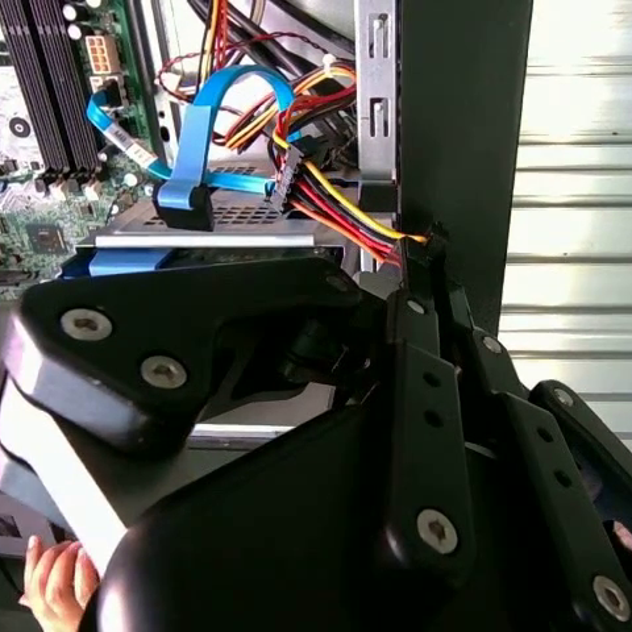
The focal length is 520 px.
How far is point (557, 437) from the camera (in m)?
0.095
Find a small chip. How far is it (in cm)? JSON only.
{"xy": [45, 236], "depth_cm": 34.7}
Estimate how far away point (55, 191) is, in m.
0.323
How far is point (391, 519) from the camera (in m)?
0.064
